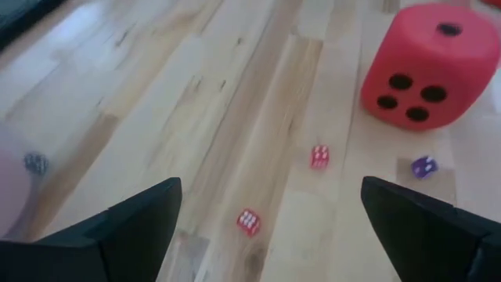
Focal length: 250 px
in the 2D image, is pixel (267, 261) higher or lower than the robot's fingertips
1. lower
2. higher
1.
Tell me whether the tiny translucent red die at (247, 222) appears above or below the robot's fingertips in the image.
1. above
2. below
2.
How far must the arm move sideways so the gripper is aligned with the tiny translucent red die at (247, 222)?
Left by 13 mm.
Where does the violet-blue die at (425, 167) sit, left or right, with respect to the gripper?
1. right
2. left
1.
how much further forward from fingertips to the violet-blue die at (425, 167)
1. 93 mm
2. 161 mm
1.
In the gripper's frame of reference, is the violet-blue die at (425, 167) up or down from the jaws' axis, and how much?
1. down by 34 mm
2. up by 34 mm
1.
